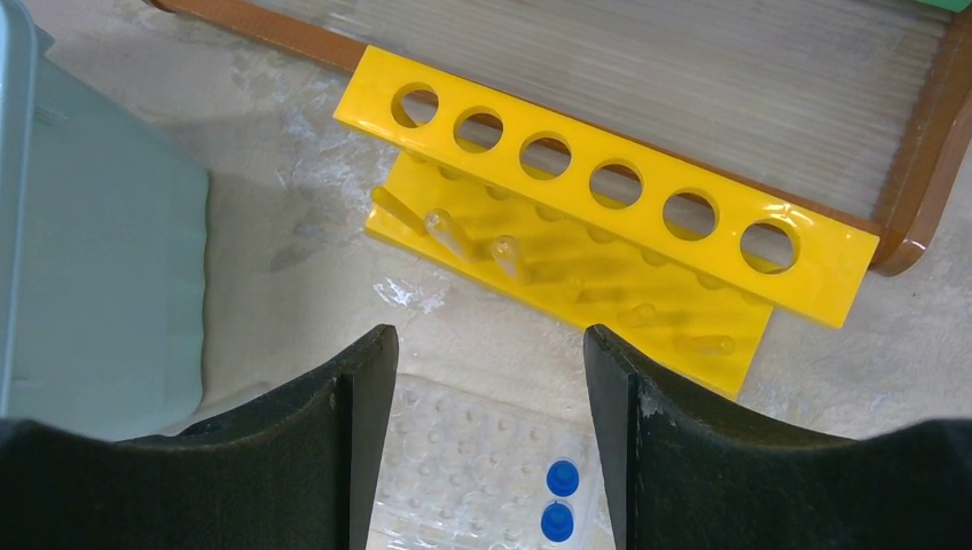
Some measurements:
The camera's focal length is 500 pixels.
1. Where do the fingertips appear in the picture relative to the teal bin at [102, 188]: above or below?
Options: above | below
below
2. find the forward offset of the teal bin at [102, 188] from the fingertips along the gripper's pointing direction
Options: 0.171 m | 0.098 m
0.098 m
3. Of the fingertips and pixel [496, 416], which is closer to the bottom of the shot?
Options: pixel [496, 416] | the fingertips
pixel [496, 416]
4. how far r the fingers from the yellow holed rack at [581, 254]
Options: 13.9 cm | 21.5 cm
13.9 cm
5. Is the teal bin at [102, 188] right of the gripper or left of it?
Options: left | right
left
